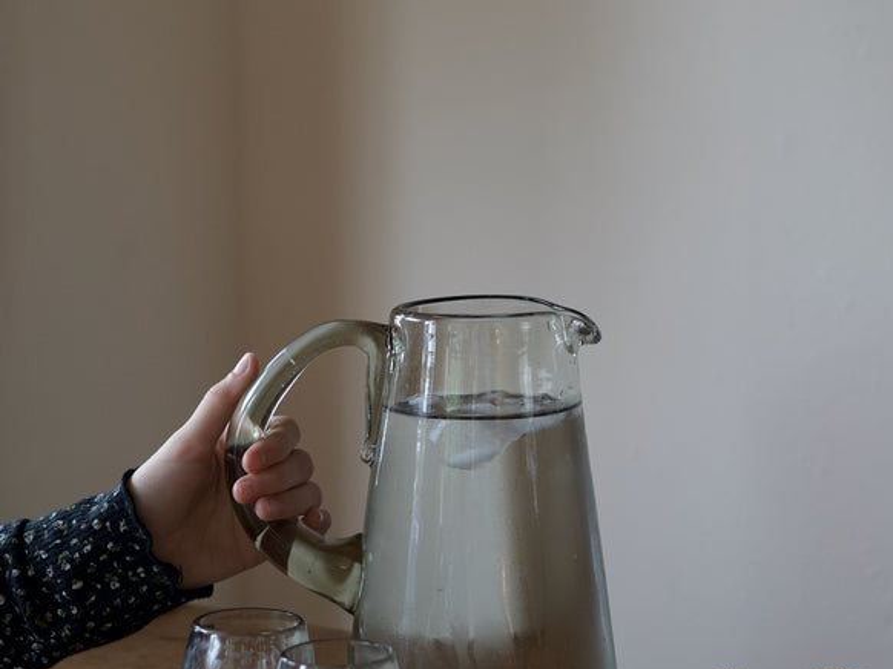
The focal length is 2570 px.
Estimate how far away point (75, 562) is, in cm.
152.4
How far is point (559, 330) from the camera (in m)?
1.370
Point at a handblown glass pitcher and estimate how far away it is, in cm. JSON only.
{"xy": [468, 534], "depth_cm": 132.5}
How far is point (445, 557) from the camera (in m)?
1.325
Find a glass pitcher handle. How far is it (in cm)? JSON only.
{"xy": [253, 424], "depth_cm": 138.5}
